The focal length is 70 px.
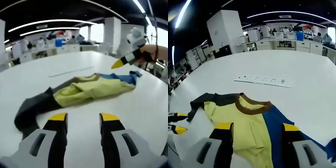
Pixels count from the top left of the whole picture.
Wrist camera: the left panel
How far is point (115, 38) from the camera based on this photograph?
10.191ft

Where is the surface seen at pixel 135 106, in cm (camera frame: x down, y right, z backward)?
(8.0, 17.9, -20.4)

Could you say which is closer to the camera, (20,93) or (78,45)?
(20,93)

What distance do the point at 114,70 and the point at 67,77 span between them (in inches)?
11.67

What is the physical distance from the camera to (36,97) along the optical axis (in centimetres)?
23.2

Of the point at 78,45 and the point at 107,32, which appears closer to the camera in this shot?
the point at 78,45

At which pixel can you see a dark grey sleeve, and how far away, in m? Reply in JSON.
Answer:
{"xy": [33, 106], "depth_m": 0.178}

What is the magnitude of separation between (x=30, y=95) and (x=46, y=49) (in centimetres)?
206.0

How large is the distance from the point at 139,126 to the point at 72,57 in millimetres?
730

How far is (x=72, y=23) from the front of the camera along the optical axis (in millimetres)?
4343

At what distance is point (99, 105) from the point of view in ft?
0.728

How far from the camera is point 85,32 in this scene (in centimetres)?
501.0

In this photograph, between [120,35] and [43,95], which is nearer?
[43,95]

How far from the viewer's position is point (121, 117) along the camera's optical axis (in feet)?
0.589

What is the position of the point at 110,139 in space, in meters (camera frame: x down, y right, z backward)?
(0.056, 0.027, -0.057)

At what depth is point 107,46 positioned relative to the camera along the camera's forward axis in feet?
7.240

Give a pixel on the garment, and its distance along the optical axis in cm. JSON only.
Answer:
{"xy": [83, 89], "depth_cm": 22.2}

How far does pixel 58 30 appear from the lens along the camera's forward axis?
4.695 m

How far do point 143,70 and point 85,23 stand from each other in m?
6.012

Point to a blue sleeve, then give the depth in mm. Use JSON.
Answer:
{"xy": [122, 76], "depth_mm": 375}
